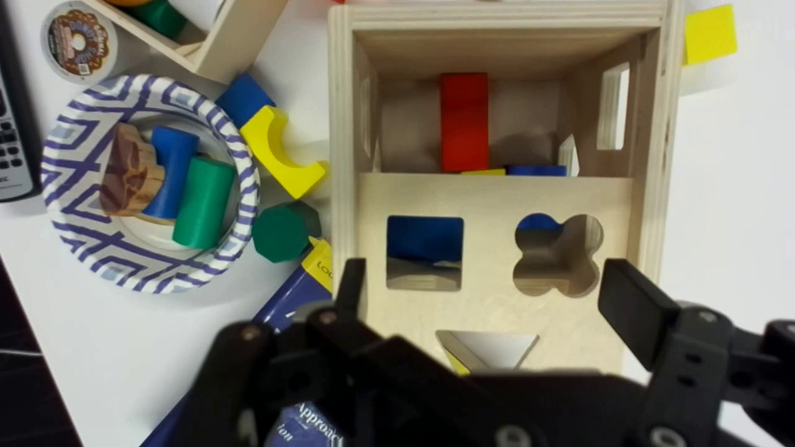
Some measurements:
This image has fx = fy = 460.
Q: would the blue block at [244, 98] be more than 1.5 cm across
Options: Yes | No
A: Yes
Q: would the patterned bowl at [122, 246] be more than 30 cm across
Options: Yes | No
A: No
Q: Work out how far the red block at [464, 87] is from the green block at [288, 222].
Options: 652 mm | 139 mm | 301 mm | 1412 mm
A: 139 mm
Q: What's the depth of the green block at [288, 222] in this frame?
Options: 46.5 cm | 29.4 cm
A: 29.4 cm
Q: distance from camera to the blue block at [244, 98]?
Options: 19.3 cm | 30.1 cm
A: 30.1 cm
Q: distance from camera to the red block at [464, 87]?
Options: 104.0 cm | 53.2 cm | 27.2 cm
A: 27.2 cm
